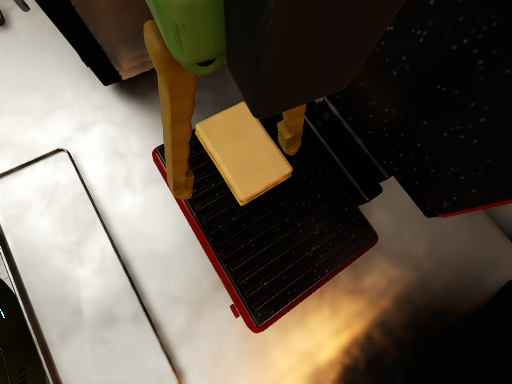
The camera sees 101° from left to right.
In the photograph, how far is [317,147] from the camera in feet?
1.084

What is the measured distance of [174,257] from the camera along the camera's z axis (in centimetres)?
31.6

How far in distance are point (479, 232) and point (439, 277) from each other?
119 mm

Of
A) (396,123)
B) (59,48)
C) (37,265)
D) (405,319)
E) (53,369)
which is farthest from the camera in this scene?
(59,48)

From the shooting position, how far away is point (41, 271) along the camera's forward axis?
0.294 metres

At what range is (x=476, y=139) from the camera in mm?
187

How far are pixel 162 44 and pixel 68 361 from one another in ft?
1.296

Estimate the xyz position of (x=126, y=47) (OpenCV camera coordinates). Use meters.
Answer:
(-0.200, -0.223, 0.326)

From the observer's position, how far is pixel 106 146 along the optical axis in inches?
13.80

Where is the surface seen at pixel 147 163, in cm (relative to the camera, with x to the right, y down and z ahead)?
(-18.0, -4.7, 34.9)

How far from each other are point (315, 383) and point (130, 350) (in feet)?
0.836

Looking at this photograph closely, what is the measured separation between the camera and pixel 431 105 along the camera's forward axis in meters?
0.202

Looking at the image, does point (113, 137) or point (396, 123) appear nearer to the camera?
point (396, 123)

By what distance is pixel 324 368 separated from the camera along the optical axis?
29.7 centimetres

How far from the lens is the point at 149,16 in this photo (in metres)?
0.308

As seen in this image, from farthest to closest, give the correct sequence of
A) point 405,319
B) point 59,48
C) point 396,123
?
point 59,48
point 405,319
point 396,123

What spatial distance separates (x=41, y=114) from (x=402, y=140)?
0.543m

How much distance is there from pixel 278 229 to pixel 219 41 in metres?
0.251

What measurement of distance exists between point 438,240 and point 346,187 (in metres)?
0.202

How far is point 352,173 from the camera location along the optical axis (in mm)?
304

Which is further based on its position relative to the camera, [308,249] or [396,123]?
[308,249]

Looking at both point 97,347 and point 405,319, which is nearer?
point 97,347

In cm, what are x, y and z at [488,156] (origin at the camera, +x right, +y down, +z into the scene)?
(20.4, -3.1, 18.5)
